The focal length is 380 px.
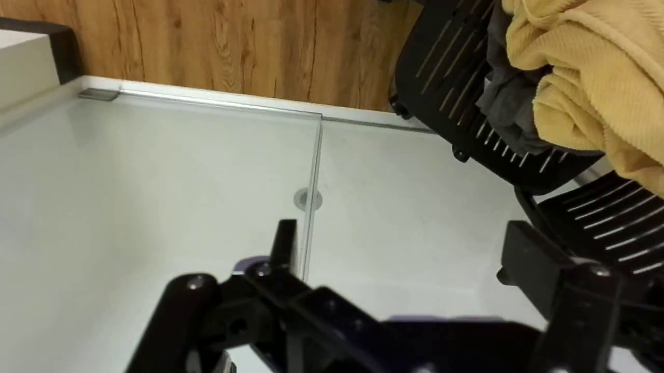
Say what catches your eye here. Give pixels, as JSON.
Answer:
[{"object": "white-walled shower", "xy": [395, 207]}]

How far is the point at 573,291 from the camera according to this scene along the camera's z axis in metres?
0.099

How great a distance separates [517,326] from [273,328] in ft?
0.218

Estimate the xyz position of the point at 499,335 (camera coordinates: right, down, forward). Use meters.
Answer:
(0.040, 0.036, 0.092)

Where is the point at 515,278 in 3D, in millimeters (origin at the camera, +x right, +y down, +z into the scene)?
(72, 36, 151)

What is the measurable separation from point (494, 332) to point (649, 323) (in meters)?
0.057

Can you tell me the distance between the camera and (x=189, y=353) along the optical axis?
84mm

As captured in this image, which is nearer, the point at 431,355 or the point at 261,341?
the point at 431,355

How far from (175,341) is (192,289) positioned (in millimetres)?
20

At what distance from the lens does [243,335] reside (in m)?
0.116

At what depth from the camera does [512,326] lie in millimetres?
93

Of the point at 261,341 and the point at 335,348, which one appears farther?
the point at 261,341

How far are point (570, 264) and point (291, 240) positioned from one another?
0.309 ft

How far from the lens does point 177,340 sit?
0.283ft

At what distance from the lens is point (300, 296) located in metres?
0.097

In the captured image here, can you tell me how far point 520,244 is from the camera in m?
0.148

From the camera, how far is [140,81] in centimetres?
93.8
